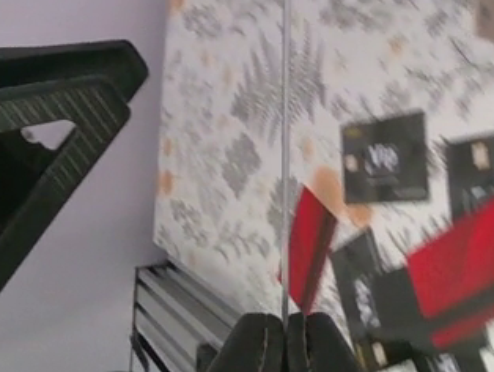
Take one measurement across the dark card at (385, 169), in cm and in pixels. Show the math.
Actual size ≈ 5.0 cm
Opposite edges: (383, 120), (387, 201)
Size in pixels = √((387 − 383)² + (201 − 120)²) = 81 px
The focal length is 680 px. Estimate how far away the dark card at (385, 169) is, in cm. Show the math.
Depth = focal length × actual size ÷ size in pixels = 680 × 5.0 ÷ 81 = 42.0 cm
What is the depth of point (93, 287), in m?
0.798
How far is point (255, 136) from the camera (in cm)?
57.6
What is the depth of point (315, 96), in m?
0.496
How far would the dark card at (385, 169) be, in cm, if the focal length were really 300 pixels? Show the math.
Depth = focal length × actual size ÷ size in pixels = 300 × 5.0 ÷ 81 = 18.5 cm
